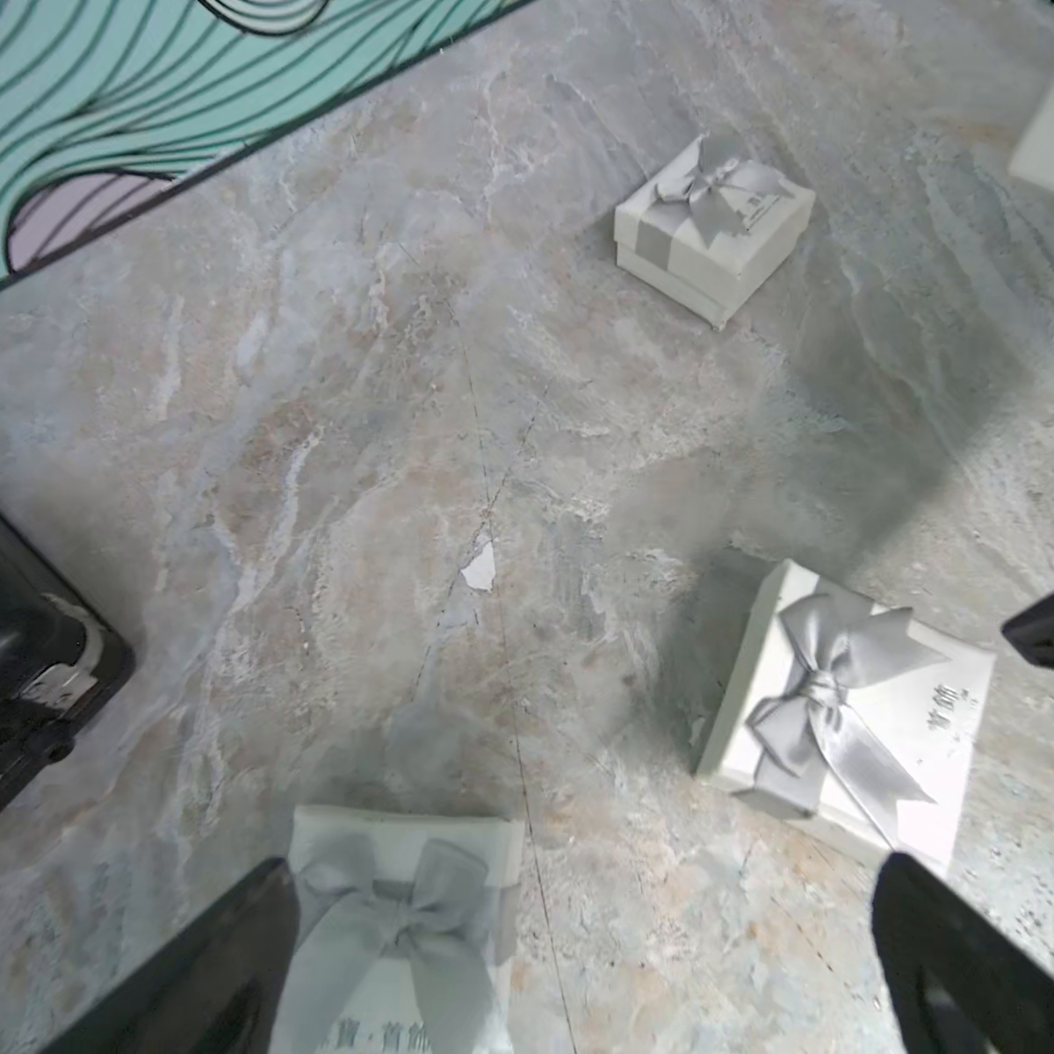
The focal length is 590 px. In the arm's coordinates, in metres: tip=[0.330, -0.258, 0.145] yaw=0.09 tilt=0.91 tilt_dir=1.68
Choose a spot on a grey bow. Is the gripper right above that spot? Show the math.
Grey bow: at (856, 649)
Where the gripper would land: (599, 851)
Gap right in the picture ~ 0.086 m
Gap up in the picture ~ 0.055 m
Picture right, in the arm's axes = (cos(yaw), sin(yaw)) = (cos(0.09), sin(0.09)) = (0.996, 0.090)
Picture up, in the arm's axes = (-sin(yaw), cos(yaw)) = (-0.090, 0.996)
Move = gap right * picture right + gap up * picture up = 0.086 * (0.996, 0.090) + 0.055 * (-0.090, 0.996) = (0.081, 0.063) m
New position = tip + move = (0.330, -0.258) + (0.081, 0.063) = (0.411, -0.195) m
Distance to move = sqrt(0.081**2 + 0.063**2) = 0.103 m
Lined up (within 0.02 m)? 0.103 >= 0.02, so no
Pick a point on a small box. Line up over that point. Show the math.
Small box: at (711, 276)
Where the gripper would land: (599, 851)
Gap right in the picture ~ 0.060 m
Gap up in the picture ~ 0.240 m
Picture right, in the arm's axes = (cos(yaw), sin(yaw)) = (cos(0.09), sin(0.09)) = (0.996, 0.090)
Picture up, in the arm's axes = (-sin(yaw), cos(yaw)) = (-0.090, 0.996)
Move = gap right * picture right + gap up * picture up = 0.060 * (0.996, 0.090) + 0.240 * (-0.090, 0.996) = (0.038, 0.244) m
New position = tip + move = (0.330, -0.258) + (0.038, 0.244) = (0.368, -0.014) m
Distance to move = sqrt(0.038**2 + 0.244**2) = 0.247 m
Lined up before moving (within 0.02 m)? 0.247 >= 0.02, so no
